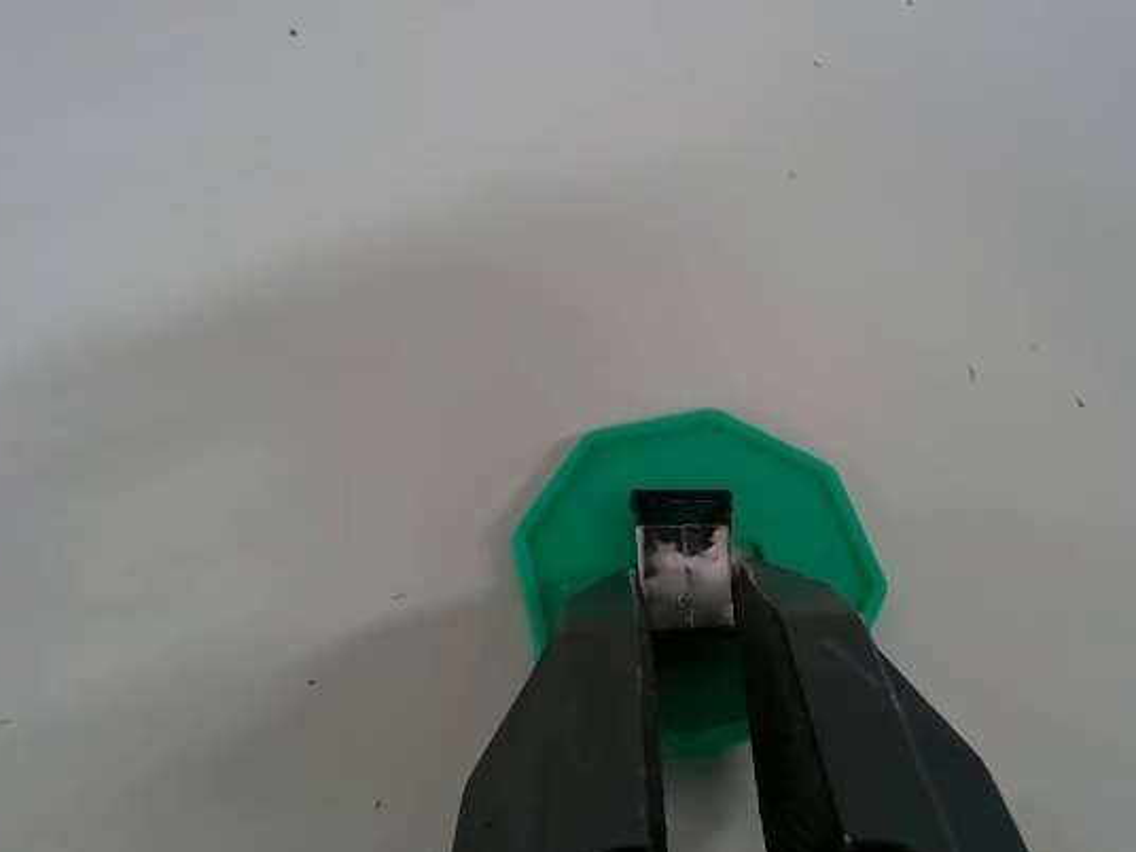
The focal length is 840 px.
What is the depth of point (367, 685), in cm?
11.4
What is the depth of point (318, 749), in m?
0.110
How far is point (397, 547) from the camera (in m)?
0.125
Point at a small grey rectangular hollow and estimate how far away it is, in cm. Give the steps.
Position in the image: (683, 530)
Edge pixels: (637, 560), (729, 558)
Apparent size = √((729 − 637)² + (560 − 558)²) = 92 px
True size ≈ 1.2 cm
Depth = focal length × true size / apparent size = 840 × 1.2 / 92 = 11.0 cm
